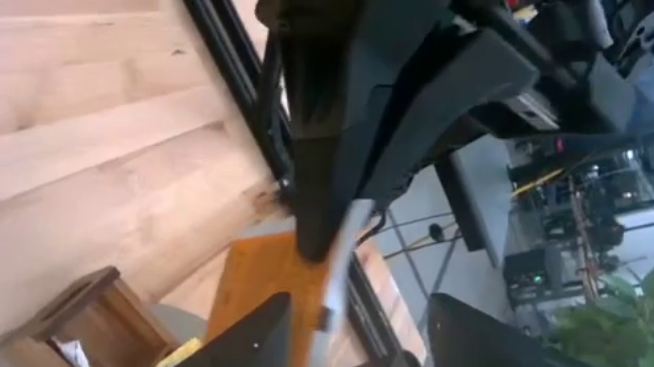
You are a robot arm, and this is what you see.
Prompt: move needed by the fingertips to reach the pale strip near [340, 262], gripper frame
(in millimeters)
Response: left: 6; up: 7; forward: 15

